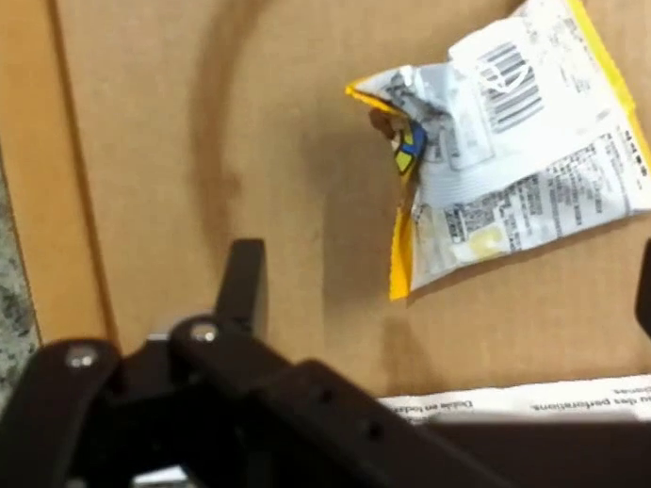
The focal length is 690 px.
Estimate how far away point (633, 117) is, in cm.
24.6
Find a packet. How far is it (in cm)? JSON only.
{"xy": [510, 122], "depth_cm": 21.9}
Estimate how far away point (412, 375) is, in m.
0.272
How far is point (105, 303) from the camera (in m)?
0.268
